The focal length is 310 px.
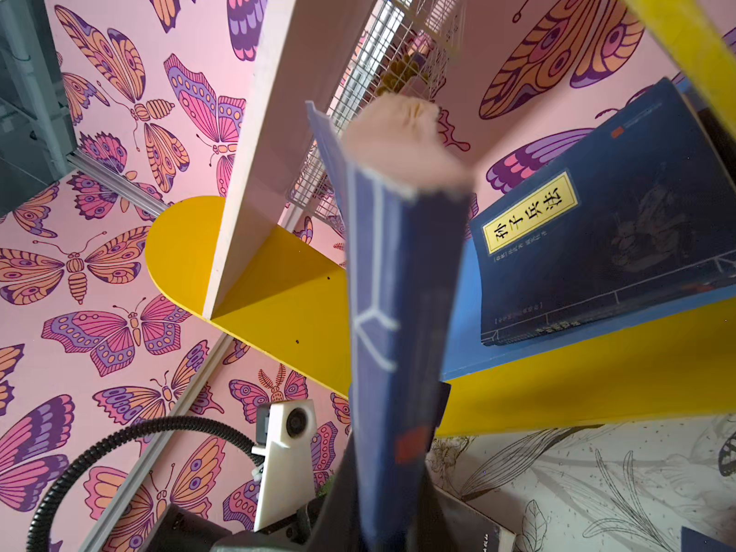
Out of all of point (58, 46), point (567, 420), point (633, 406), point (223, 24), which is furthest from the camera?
point (58, 46)

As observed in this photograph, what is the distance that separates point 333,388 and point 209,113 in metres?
0.551

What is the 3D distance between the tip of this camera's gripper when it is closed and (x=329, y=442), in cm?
84.8

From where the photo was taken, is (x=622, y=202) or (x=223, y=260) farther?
(x=223, y=260)

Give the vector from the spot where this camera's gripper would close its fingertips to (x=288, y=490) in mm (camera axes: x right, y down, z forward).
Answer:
(-65, 110, 156)

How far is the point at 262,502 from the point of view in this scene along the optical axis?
24.0cm

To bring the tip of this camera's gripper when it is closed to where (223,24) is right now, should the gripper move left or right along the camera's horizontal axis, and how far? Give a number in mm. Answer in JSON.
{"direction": "left", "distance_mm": 233}

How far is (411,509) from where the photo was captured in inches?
2.51

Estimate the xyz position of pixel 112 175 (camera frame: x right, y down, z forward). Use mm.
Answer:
(-668, -247, 838)

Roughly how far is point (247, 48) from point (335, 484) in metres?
0.619

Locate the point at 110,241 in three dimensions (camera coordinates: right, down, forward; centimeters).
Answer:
(-64.6, -8.3, 80.7)

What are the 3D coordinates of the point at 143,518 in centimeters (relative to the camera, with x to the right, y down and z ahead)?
(-43.8, 44.5, 63.7)

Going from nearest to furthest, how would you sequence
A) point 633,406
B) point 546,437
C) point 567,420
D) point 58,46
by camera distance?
point 633,406
point 567,420
point 546,437
point 58,46

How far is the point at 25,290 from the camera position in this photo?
0.698m

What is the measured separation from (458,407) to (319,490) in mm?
479

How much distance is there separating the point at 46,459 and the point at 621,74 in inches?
43.17

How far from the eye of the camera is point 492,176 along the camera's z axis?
512 millimetres

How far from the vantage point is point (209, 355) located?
2.570ft

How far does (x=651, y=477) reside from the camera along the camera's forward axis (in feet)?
0.853

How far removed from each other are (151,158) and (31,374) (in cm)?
48.6

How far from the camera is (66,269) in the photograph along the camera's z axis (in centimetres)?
74.5

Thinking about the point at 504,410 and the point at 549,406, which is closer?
the point at 549,406

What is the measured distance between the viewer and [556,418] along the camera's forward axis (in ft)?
1.140

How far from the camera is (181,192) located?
0.814 meters

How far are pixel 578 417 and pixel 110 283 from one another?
0.960 m

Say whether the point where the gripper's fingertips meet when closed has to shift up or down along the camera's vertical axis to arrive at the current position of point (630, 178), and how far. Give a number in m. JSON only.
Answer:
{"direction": "up", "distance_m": 0.109}

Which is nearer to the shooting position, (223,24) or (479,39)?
(479,39)
